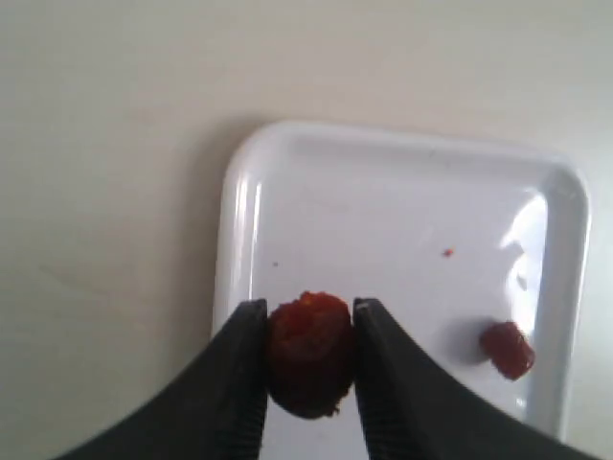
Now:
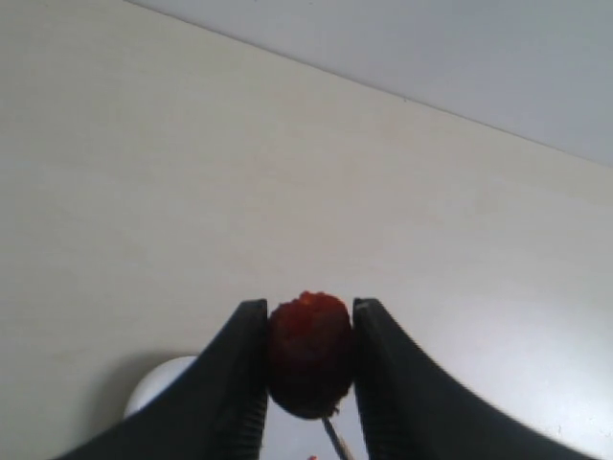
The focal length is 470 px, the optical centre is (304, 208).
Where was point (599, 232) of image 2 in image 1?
out of view
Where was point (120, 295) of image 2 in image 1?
[196, 47]
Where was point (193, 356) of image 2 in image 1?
[296, 129]
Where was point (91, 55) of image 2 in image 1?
out of view
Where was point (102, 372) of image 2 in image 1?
[187, 143]
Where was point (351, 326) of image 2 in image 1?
on the gripper
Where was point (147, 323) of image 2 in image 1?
[234, 85]
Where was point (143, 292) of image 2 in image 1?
[225, 45]
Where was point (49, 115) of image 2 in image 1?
out of view
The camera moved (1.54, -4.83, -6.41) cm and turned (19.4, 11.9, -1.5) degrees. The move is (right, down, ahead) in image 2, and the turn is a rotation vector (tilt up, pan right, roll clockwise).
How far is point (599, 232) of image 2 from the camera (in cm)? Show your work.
In image 1: out of view, so can't triangulate
Depth ~ 49.3 cm
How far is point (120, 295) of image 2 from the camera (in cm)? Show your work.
In image 1: (196, 47)
Lens distortion: small
With the camera's turn undone = (196, 47) rotated by (-19.4, -11.9, 1.5) degrees = (98, 203)
Disparity in y = 203 - 295 = -92 px
Pixels from centre = 203 - 208 = -5 px
Depth = (focal length * move down - pixels from centre * move ahead) / disparity = (470 * (-4.83) - (-5) * (-6.41)) / (-92) = (-2270.1 - 32.05) / (-92) = -2302.15 / (-92) = 25.0 cm
